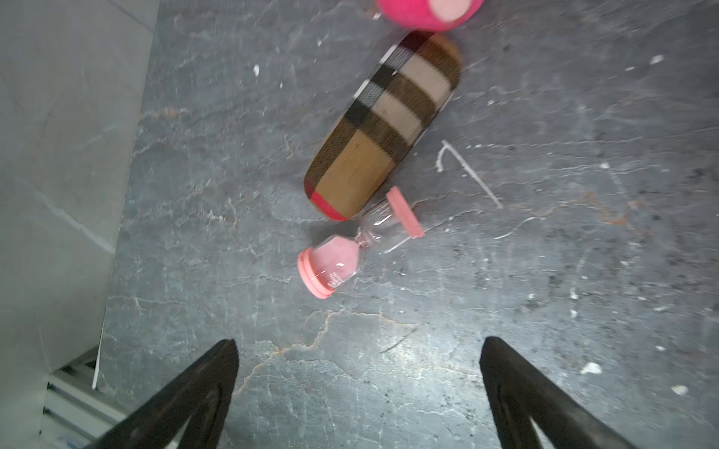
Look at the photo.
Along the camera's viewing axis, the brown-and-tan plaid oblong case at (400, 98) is 18.8 centimetres out.
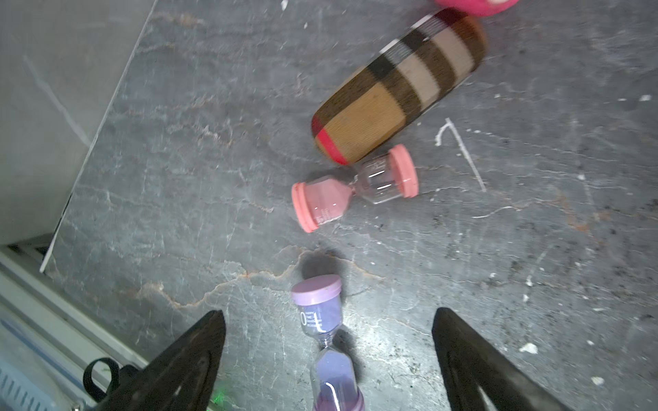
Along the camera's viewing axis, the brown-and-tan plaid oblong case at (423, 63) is 18.2 centimetres out.
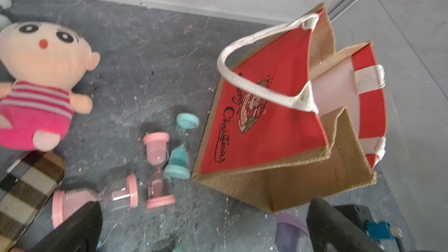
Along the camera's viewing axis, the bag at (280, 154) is 25.1 centimetres out.
